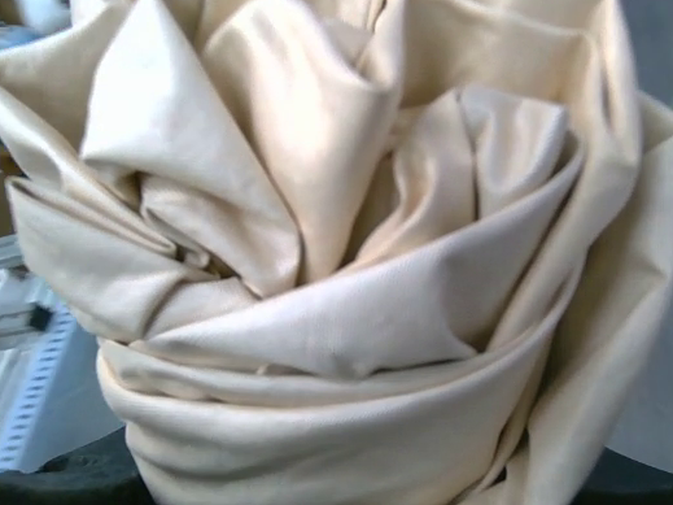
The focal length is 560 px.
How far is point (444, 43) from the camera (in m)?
0.077
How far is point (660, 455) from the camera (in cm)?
32.6
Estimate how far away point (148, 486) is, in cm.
6.8
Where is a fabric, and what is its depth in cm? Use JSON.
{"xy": [349, 199], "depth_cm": 6.9}
